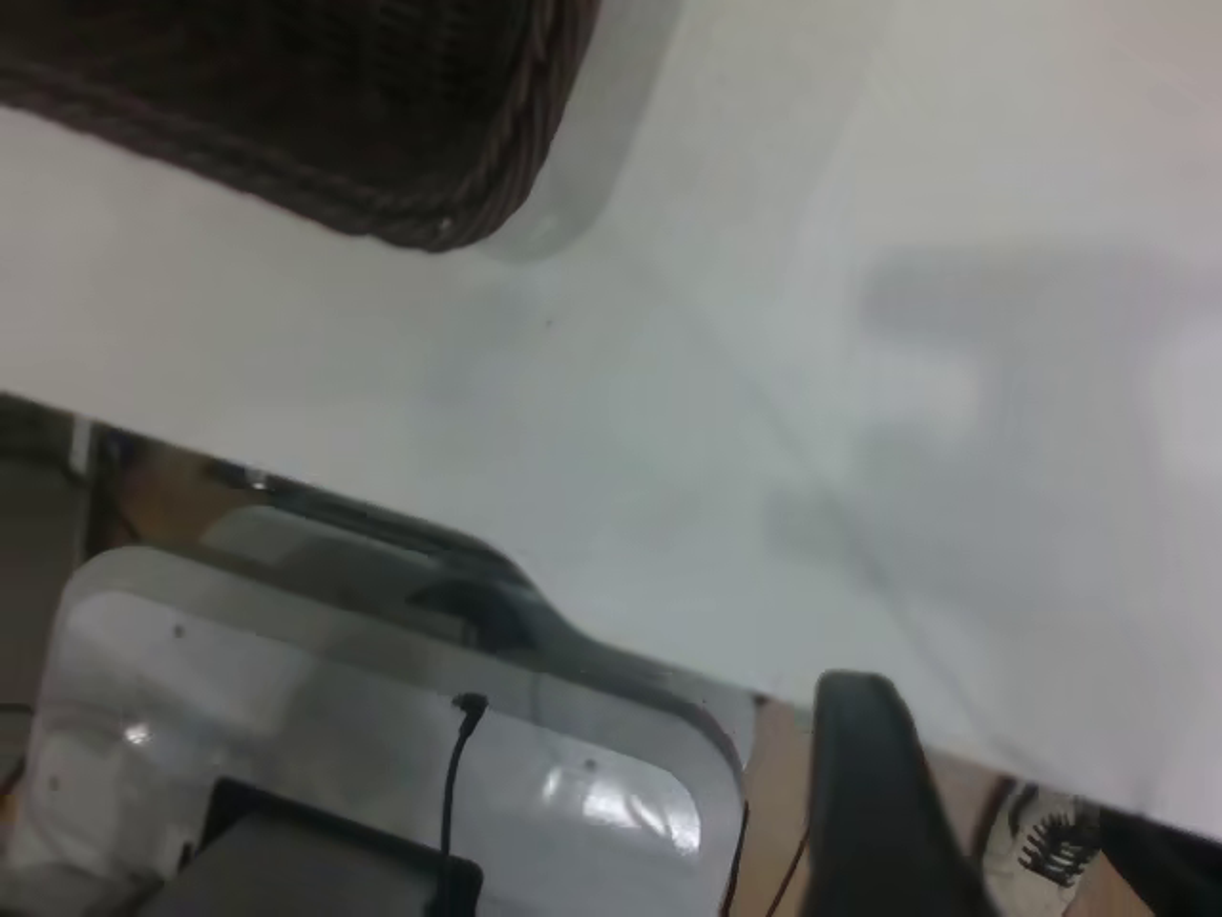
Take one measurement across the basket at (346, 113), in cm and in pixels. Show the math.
True size ~ 14.2 cm
Opposite edges: (67, 126), (558, 126)
Size in the image = 558 - 67 = 491 px
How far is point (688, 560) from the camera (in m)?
0.417
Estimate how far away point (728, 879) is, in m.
0.774
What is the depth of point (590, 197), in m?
0.404
